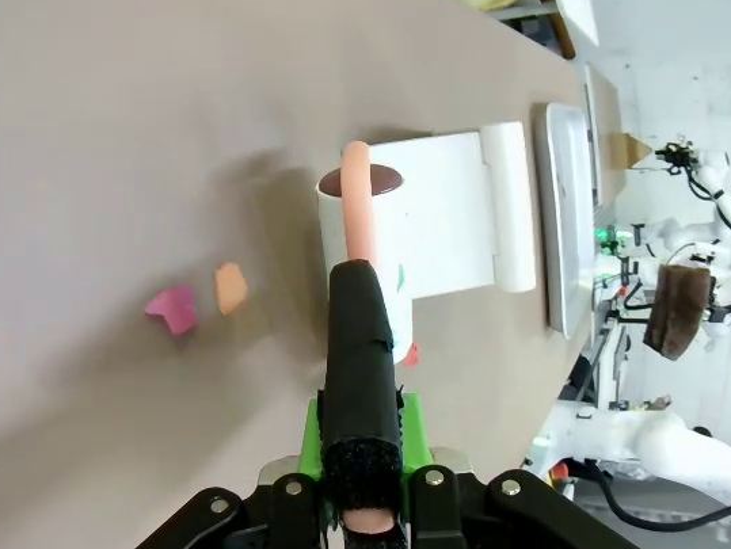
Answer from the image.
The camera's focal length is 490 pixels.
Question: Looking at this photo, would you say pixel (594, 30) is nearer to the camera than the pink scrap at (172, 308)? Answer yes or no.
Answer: No

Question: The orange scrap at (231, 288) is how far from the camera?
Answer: 22.7 centimeters

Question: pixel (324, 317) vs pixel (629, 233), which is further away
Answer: Pixel (629, 233)

